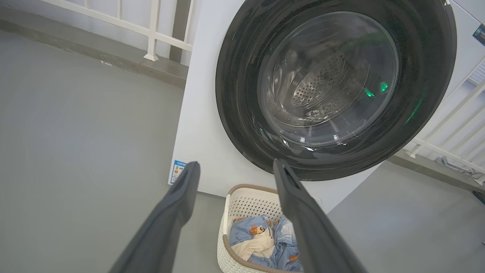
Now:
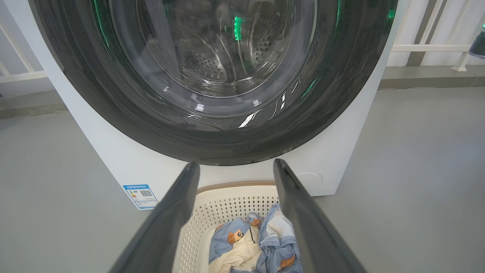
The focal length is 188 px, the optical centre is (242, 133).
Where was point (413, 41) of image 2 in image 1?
hidden
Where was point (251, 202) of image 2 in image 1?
[269, 207]
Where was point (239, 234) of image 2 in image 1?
[261, 229]
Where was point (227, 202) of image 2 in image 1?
[253, 201]
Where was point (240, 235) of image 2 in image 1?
[262, 230]
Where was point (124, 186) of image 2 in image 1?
[175, 161]
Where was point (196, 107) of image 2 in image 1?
[276, 126]
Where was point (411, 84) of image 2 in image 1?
hidden
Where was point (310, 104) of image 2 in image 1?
[355, 156]
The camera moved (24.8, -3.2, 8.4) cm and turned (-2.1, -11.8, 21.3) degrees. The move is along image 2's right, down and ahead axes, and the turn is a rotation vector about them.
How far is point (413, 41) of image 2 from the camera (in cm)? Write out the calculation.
Match in image 1: hidden, so can't triangulate
Depth by eye ≈ 109.2 cm
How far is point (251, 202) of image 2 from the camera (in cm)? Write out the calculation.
Match in image 1: (269, 207)
Lens distortion: small
Without the rotation = (269, 207) rotated by (2.1, 11.8, -21.3) degrees = (335, 181)
Disparity in x = 335 - 251 = 84 px
Pixels from centre = 335 - 242 = 93 px
Depth = (focal length · move right - pixels from centre · move ahead) / disparity = (188 · 24.8 - 93 · 8.4) / 84 = (4662.4 - 781.2) / 84 = 3881.2 / 84 = 46.2 cm
